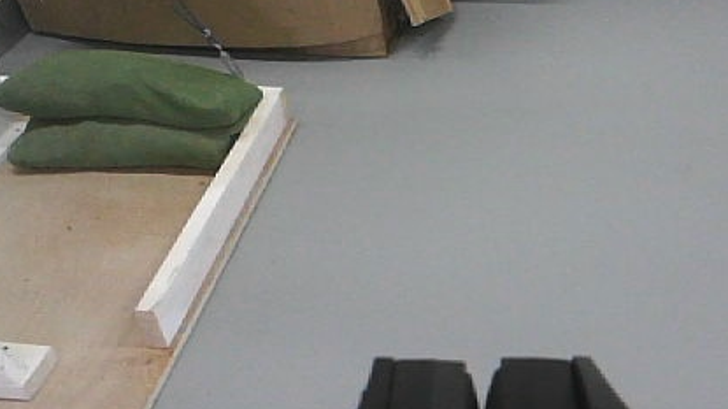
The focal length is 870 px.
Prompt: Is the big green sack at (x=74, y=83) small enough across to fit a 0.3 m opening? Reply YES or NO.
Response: YES

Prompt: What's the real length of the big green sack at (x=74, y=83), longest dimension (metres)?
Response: It comes to about 0.47 m.

